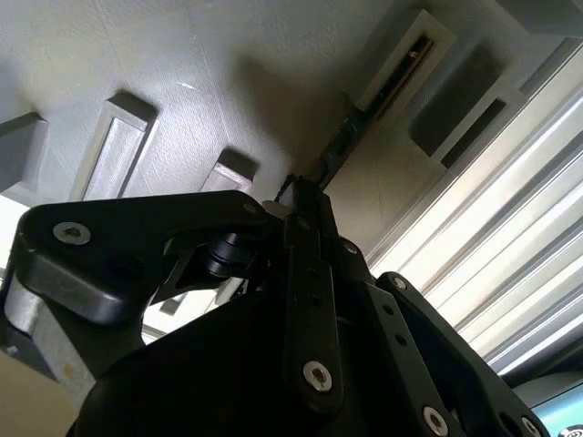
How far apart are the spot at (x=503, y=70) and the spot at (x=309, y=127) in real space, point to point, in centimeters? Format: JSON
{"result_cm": 8.0}
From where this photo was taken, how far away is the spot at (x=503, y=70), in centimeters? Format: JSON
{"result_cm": 14.1}
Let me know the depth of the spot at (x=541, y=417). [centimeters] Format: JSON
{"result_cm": 21.3}
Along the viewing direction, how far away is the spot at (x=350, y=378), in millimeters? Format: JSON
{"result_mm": 75}
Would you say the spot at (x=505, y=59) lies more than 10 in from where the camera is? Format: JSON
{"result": false}
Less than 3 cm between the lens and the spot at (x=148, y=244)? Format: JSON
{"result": false}
